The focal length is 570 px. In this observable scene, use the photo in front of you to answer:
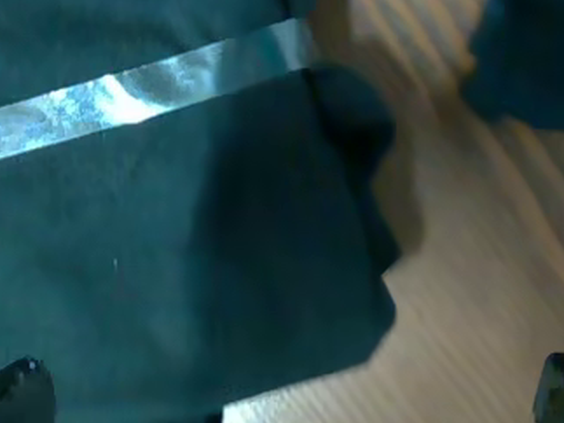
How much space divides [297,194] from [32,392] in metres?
0.074

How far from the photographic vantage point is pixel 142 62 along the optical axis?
0.453 ft

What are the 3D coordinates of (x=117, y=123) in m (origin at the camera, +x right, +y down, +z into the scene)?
(-0.041, -0.022, 0.140)

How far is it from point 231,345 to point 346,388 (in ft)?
0.224

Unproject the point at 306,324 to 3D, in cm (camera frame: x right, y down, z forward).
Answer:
(0.6, 2.8, 14.4)

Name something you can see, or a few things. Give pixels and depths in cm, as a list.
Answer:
- reflective strip (117, 100): 13.9 cm

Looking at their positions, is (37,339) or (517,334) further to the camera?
(517,334)

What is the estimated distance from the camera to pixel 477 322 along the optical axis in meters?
0.191

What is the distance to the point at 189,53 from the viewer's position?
0.452 ft

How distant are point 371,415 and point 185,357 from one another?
83mm

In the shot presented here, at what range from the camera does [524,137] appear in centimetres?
18.4

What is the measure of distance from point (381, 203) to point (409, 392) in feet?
0.214

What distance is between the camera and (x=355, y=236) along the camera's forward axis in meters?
0.144

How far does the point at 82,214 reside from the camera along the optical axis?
14.3 centimetres

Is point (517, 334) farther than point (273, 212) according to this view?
Yes

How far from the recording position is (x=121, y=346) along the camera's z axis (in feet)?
0.473

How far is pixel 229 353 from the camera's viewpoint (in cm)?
14.3

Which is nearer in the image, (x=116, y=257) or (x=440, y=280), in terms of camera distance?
(x=116, y=257)
